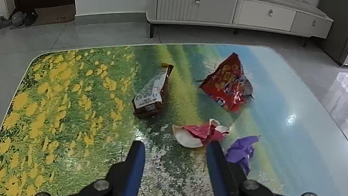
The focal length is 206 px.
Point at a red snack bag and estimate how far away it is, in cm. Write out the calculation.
Location: (227, 83)
Edges: (214, 101), (243, 72)
Size in the image = √((243 - 214)² + (101 - 72)²) = 41 px
Physical size ≈ 6.3 cm
Distance = focal length × physical size / size in the image = 206 × 6.3 / 41 = 31.7 cm
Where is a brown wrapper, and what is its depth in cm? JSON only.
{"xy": [152, 92], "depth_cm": 27.0}
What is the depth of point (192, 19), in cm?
140.2
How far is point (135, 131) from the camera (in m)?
0.26
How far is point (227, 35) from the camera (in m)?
1.62
